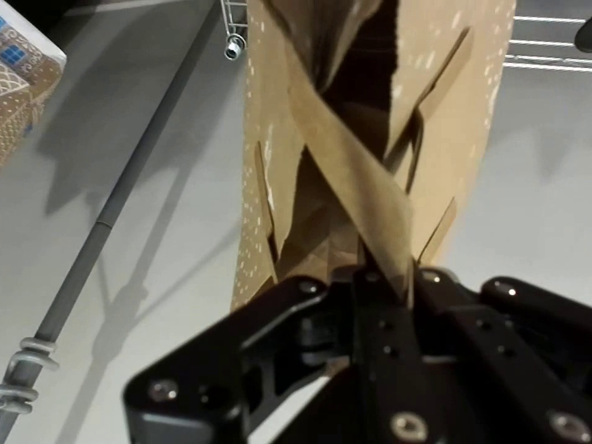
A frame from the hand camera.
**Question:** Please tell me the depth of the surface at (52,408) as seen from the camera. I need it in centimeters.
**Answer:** about 73.5 centimeters

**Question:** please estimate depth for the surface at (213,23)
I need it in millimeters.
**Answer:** about 1166 millimeters

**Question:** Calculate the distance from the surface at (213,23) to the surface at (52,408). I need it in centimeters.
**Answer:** about 93.7 centimeters

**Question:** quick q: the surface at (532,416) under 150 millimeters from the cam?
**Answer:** yep

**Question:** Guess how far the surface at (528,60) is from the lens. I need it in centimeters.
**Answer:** about 97.8 centimeters

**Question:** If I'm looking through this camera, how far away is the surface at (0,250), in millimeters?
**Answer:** about 1002 millimeters

